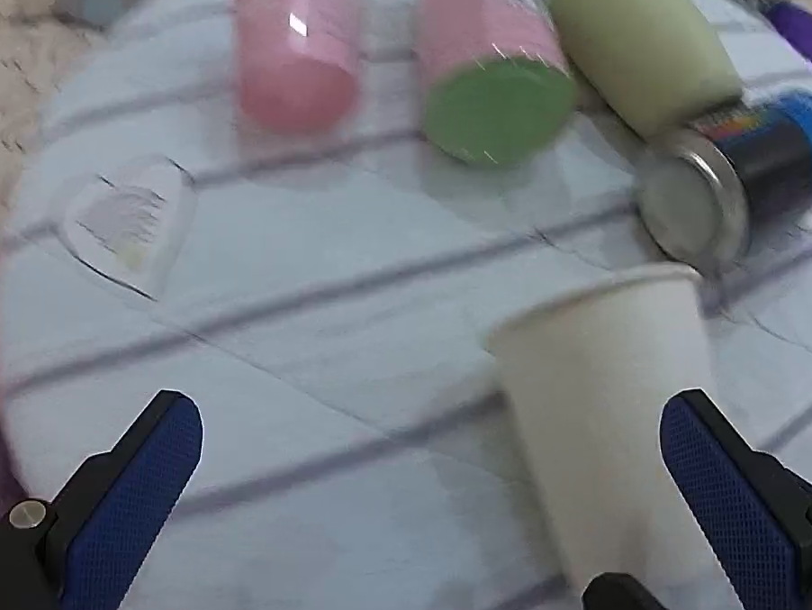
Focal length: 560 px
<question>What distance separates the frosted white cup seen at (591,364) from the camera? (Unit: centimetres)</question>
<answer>Approximately 13.8 centimetres.</answer>
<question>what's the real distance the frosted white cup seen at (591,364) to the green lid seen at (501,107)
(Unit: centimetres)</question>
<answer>Approximately 11.6 centimetres.</answer>
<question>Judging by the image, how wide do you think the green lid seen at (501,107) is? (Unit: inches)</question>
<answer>Approximately 2.4 inches.</answer>
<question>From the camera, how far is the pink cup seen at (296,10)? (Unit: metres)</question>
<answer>Approximately 0.215 metres.</answer>
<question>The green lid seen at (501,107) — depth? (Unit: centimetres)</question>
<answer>Approximately 21.7 centimetres.</answer>
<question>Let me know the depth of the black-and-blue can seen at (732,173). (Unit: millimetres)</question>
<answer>Approximately 186 millimetres.</answer>
